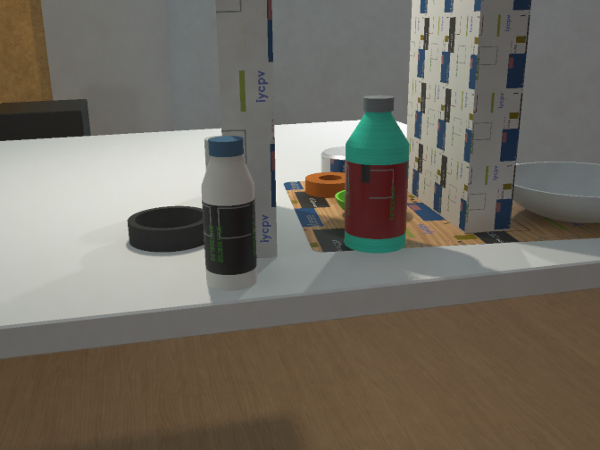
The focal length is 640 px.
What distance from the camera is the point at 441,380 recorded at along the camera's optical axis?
2.006m

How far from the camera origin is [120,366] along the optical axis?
2.082 meters

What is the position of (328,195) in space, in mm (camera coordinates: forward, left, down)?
(860, -37, -39)

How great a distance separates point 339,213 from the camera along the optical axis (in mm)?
788

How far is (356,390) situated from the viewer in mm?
1951

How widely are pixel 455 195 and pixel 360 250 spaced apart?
14.4 cm

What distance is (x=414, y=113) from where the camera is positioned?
2.748 ft

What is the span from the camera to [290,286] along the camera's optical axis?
1.891ft

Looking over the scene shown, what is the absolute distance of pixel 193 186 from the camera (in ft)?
3.053

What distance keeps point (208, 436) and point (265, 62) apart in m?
1.370

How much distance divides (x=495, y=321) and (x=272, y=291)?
1.991 meters

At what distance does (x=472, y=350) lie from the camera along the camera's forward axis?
218.8 centimetres

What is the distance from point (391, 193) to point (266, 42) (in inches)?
7.43

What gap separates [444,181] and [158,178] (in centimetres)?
44.6

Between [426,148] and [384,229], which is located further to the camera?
[426,148]

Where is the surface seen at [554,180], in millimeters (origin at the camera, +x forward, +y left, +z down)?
(843, -326, -57)

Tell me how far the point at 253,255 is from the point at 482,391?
1.570m

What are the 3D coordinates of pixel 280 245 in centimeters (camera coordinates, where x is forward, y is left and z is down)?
(67.9, 2.0, 2.2)

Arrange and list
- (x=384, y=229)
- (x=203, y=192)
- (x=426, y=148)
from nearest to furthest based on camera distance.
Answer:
(x=203, y=192) → (x=384, y=229) → (x=426, y=148)

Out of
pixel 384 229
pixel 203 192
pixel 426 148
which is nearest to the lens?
pixel 203 192

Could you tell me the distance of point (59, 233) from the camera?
2.380 ft
